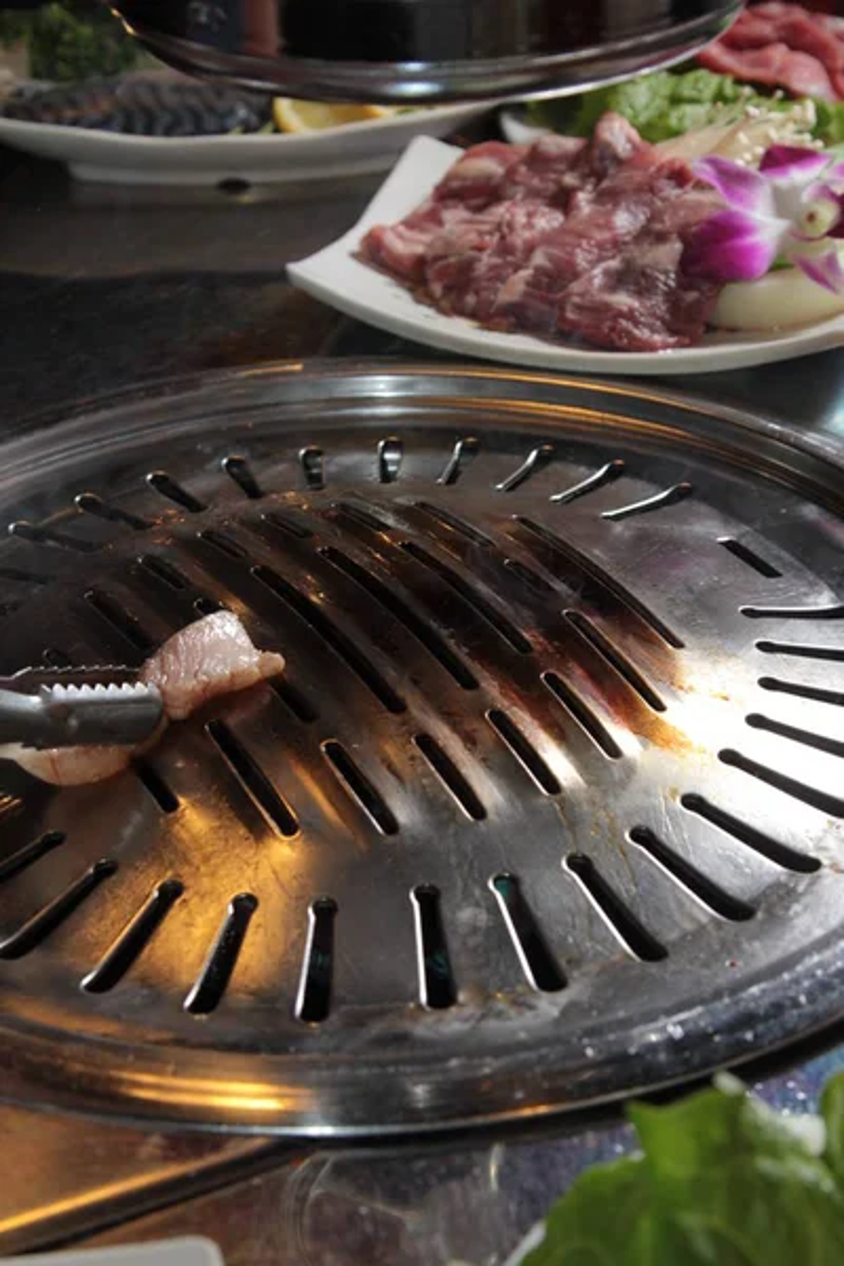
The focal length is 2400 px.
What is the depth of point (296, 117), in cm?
123.3
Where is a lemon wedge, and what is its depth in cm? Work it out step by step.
Location: (321, 114)
Endpoints: (273, 114), (395, 110)
Apparent size = sqrt((395 - 273)**2 + (114 - 110)**2) = 122 px
Actual size ~ 6.3 cm
Distance = focal length * actual size / apparent size = 2400 * 6.3 / 122 = 123.9 cm
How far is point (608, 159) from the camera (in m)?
1.046
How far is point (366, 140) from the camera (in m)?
1.185
